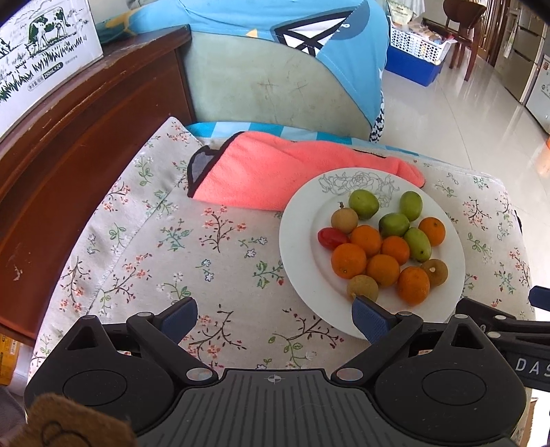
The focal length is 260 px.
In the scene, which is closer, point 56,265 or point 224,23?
point 56,265

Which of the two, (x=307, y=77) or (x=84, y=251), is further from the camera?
(x=307, y=77)

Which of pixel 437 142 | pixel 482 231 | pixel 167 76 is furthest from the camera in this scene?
pixel 437 142

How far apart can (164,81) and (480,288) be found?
0.51m

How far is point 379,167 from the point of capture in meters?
0.30

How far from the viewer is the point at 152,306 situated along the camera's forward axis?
0.23 metres

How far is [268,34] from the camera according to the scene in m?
0.27

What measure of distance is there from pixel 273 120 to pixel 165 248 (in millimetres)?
278

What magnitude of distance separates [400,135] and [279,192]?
90.0 centimetres

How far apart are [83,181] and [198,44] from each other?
0.898 feet

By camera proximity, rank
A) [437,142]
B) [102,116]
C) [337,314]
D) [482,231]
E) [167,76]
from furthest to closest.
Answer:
[437,142] > [167,76] > [482,231] > [102,116] > [337,314]

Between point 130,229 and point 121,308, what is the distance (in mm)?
100

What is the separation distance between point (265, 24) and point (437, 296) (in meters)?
0.39

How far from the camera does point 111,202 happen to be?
26.1 cm

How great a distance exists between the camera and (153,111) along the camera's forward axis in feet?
1.03

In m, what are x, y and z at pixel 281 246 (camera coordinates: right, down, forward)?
(0.006, 0.008, 0.239)

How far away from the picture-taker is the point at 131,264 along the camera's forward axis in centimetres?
25.4

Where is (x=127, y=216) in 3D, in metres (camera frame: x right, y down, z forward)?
(-0.180, -0.026, 0.276)

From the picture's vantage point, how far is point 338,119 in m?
0.36

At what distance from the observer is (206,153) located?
0.31 meters

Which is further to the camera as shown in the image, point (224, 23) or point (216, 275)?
point (224, 23)

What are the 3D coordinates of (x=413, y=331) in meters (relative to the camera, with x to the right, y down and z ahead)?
(0.049, 0.033, 0.077)

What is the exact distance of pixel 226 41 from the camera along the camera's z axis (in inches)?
11.72
